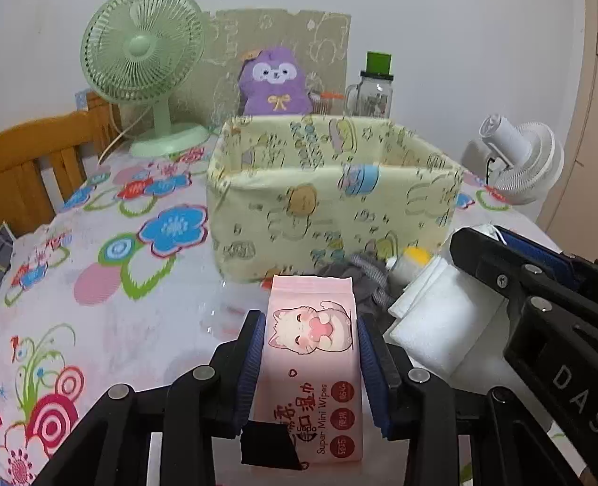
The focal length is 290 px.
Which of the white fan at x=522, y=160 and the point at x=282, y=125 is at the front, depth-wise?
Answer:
Looks like the point at x=282, y=125.
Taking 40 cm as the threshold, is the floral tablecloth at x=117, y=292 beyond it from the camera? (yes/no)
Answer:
No
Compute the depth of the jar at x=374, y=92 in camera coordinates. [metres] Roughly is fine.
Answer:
It's 0.53 m away.
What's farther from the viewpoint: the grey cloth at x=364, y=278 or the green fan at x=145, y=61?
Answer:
The more distant is the green fan.
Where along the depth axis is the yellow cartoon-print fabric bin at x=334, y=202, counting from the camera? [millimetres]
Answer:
The yellow cartoon-print fabric bin at x=334, y=202 sits about 194 mm away.
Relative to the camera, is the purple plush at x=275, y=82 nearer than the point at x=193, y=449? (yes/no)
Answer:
No
